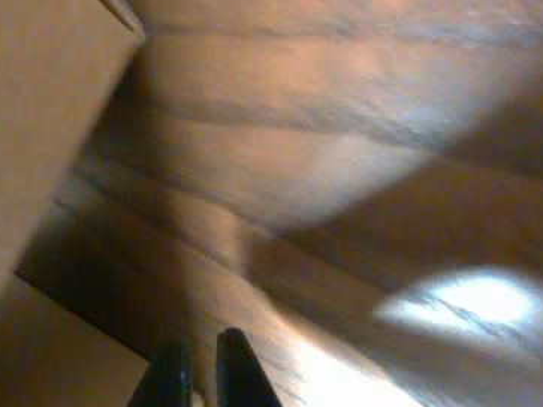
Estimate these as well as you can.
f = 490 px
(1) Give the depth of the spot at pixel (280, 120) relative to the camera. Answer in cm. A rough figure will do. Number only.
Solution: 8
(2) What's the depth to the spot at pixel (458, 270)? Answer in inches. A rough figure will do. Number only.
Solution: 3
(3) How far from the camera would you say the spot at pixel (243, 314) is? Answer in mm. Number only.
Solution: 111
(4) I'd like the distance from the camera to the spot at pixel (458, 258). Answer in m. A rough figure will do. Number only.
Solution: 0.07
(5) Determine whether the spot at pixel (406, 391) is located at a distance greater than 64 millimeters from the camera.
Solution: yep
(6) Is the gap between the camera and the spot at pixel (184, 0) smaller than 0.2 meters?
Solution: yep
